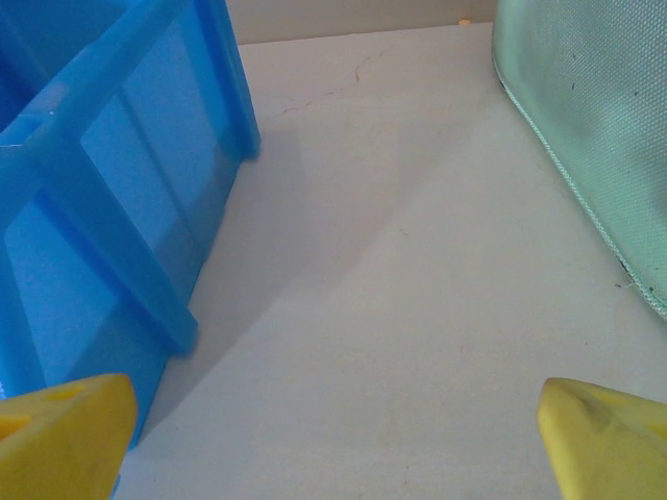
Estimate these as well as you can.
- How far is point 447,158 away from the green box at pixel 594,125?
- 7.8 cm.
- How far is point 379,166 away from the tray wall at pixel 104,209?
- 16.3 cm.
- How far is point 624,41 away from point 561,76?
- 4.4 cm.
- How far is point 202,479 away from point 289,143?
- 19.8 cm.
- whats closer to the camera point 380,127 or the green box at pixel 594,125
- The green box at pixel 594,125.
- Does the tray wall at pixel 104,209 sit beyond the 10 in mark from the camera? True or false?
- False.
